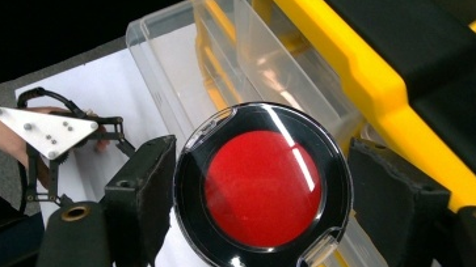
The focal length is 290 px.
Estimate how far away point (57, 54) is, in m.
1.168
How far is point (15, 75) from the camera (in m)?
1.170
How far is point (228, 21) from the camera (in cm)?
22.0
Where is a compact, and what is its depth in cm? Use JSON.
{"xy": [262, 193], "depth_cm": 8.3}
